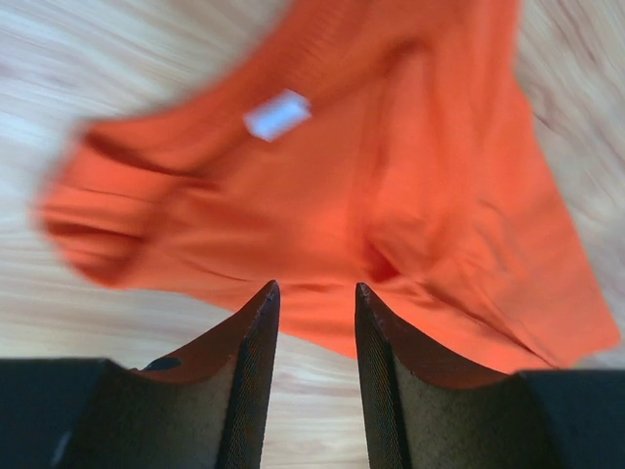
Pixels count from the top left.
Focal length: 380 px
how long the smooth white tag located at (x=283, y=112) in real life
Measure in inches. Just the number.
1.3
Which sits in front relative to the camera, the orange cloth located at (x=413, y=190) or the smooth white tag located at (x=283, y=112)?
smooth white tag
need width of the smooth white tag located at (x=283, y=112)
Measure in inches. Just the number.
0.7
